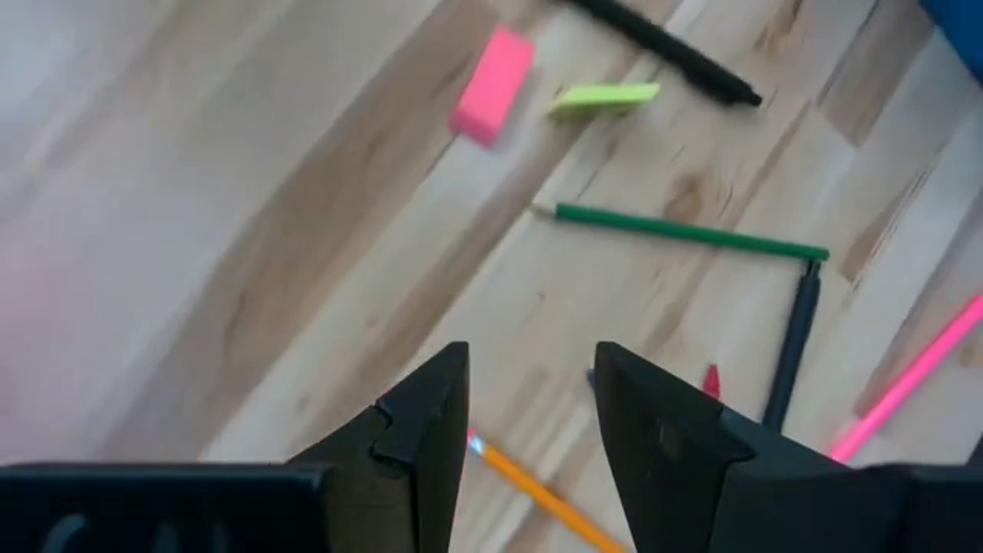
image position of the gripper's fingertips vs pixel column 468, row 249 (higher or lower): Lower
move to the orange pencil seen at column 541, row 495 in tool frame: Right: 1.1 centimetres; down: 11.9 centimetres; forward: 8.9 centimetres
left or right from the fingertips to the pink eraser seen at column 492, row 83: Left
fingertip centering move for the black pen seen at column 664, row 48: Right: 7.3 centimetres; up: 8.0 centimetres
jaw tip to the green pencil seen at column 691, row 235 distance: 17.6 centimetres
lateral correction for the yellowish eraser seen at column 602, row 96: Right: 3.8 centimetres
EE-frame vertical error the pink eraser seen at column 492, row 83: Up: 6.2 centimetres
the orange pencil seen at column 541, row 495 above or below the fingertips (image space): Below
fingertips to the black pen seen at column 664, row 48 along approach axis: 17.4 centimetres
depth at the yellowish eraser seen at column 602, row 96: 22.3 centimetres
